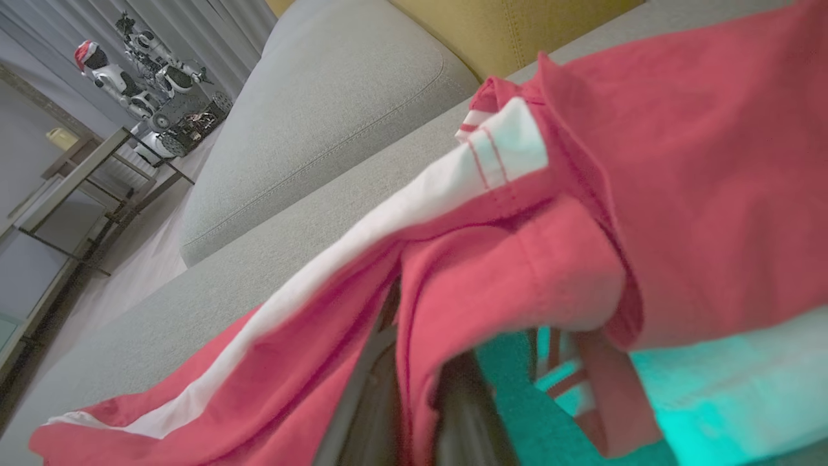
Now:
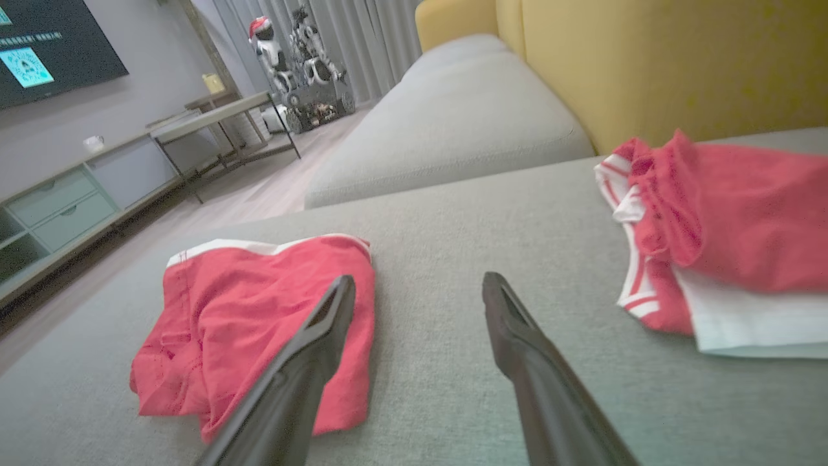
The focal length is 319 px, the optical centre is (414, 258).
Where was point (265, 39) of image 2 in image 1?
[99, 66]
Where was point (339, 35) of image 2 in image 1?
[180, 31]
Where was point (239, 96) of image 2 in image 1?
[99, 140]
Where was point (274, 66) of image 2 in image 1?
[124, 92]
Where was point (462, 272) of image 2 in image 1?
hidden
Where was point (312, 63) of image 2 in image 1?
[164, 74]
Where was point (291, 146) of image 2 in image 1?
[179, 174]
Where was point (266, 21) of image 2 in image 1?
[91, 44]
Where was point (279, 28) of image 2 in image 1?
[110, 47]
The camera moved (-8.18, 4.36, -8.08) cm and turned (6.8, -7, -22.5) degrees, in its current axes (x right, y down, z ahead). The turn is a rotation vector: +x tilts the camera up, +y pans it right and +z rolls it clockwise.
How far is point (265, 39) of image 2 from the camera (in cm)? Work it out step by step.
Match in image 1: (99, 66)
Lens distortion: too large to triangulate
Estimated depth ≈ 310.5 cm
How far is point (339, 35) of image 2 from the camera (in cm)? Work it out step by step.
Match in image 1: (180, 31)
Lens distortion: too large to triangulate
Estimated depth ≈ 321.2 cm
